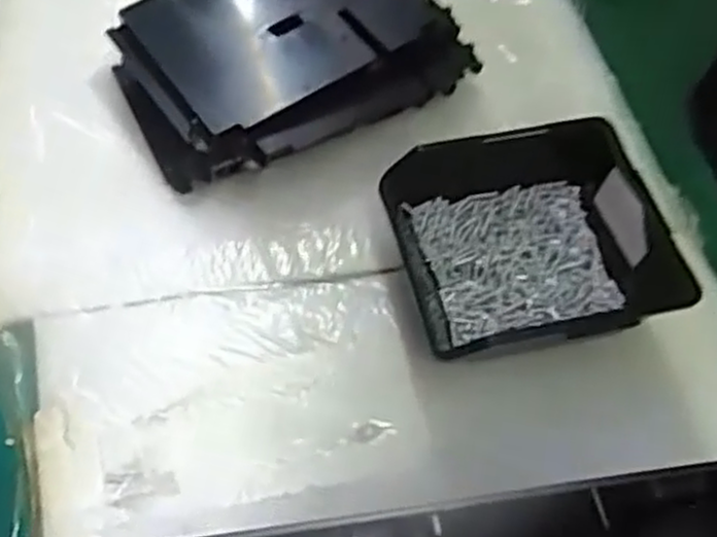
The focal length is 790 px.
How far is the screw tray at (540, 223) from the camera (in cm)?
43.4
